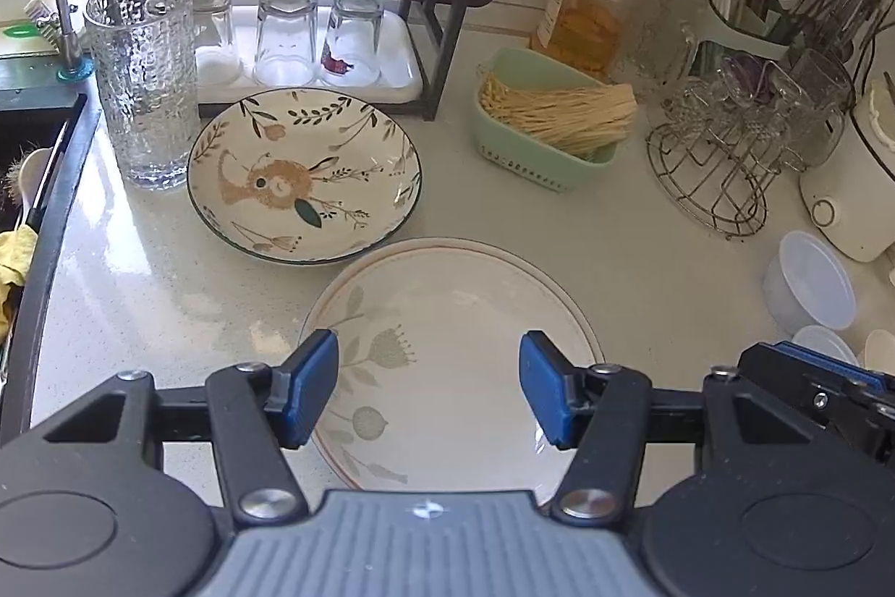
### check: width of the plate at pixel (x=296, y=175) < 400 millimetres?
yep

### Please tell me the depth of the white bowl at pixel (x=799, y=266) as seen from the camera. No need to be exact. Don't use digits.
four hundred eighty-eight millimetres

